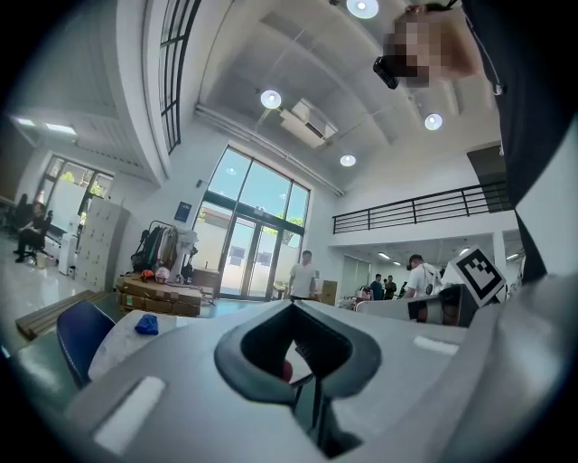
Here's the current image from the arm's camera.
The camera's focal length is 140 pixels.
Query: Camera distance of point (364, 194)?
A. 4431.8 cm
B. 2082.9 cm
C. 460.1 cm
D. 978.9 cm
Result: C. 460.1 cm
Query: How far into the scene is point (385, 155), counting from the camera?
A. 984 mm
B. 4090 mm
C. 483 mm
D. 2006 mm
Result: B. 4090 mm
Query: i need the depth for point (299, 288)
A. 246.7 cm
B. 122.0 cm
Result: A. 246.7 cm
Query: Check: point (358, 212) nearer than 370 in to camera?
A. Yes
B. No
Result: A. Yes
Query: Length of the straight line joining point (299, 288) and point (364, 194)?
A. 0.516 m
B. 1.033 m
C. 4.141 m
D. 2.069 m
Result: C. 4.141 m
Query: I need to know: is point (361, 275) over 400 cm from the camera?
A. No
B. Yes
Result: B. Yes
